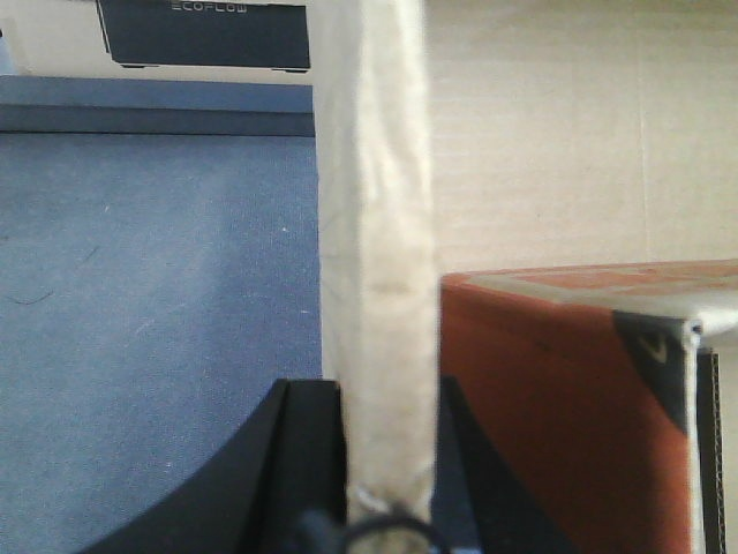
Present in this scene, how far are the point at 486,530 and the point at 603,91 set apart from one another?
0.252 m

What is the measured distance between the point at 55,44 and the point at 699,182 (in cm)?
70.7

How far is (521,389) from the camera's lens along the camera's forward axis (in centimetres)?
15.9

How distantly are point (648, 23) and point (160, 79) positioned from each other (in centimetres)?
60.5

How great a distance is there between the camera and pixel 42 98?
733 mm

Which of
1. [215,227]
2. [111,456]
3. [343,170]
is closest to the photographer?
[343,170]

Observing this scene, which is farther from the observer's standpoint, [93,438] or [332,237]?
[93,438]

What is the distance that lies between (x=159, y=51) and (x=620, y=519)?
731mm

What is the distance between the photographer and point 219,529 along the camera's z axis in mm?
65

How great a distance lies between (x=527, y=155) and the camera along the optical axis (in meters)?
0.265

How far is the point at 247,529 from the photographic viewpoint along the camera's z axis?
6.7cm

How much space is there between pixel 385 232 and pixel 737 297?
0.078m

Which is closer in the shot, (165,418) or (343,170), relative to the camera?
(343,170)

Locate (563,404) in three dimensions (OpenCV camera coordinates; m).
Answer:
(0.050, 0.037, 0.139)

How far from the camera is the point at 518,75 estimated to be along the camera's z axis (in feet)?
0.861

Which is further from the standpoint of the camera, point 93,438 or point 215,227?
point 215,227

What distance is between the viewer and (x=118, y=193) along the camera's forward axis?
70.6 cm

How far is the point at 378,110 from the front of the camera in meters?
0.082

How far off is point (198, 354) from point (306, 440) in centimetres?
47.9

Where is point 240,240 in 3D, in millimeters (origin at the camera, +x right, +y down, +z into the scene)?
(-133, -13, 663)

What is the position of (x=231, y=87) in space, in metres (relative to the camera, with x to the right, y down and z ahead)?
(-0.160, -0.213, 0.743)

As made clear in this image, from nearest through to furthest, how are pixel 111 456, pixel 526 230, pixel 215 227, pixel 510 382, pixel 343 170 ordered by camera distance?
pixel 343 170 → pixel 510 382 → pixel 526 230 → pixel 111 456 → pixel 215 227

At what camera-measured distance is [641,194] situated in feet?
0.907
